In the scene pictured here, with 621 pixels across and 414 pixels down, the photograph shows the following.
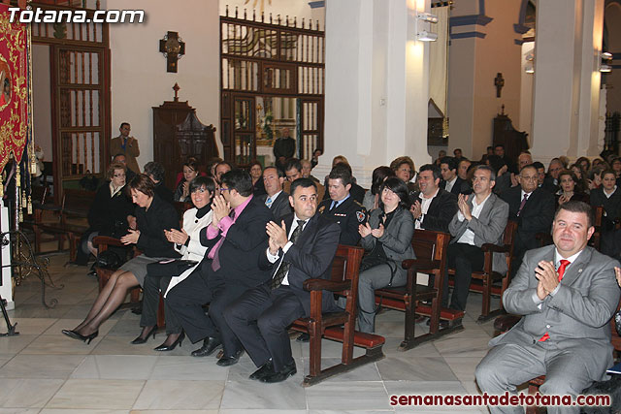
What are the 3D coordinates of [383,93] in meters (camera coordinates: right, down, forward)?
(0.93, -1.43, 8.67)

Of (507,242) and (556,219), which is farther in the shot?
(507,242)

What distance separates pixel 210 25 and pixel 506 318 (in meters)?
10.5

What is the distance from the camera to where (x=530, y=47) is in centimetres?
2125

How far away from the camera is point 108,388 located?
14.7ft

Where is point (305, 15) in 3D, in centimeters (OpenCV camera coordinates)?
(-13, -464, 1667)

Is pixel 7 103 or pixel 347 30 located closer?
pixel 7 103

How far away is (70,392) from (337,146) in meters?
5.05

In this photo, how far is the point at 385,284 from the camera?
211 inches

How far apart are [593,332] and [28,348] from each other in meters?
4.05

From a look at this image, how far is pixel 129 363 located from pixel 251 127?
9282mm

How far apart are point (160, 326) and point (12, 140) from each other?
2.28m

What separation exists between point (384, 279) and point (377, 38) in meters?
4.11

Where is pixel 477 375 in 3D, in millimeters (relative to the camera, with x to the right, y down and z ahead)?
(870, 877, 3564)

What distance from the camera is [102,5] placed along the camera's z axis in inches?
454

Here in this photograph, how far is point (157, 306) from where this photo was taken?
18.1ft

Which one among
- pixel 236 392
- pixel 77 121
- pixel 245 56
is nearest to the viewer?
pixel 236 392

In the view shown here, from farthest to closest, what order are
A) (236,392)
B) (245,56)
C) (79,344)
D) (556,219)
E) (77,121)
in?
(245,56)
(77,121)
(79,344)
(236,392)
(556,219)

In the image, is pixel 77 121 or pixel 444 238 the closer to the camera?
pixel 444 238

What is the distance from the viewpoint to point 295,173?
729cm

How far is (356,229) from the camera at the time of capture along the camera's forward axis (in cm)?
552

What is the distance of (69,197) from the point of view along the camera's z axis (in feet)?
35.1

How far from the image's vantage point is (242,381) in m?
4.64
